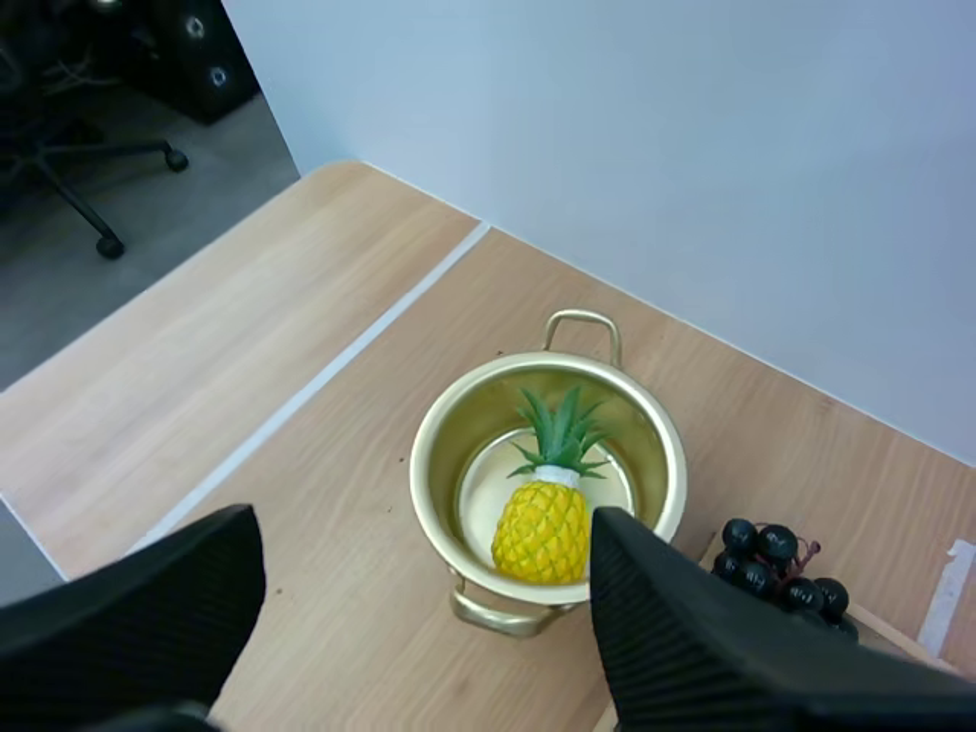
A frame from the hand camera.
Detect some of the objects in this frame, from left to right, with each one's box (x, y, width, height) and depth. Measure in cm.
1. black office chair: [0, 506, 265, 224]; 8.0 cm
2. gold metal pot: [410, 310, 276, 327]; 42.5 cm
3. yellow toy pineapple: [491, 387, 116, 197]; 35.0 cm
4. black grape bunch: [712, 518, 147, 124]; 34.0 cm

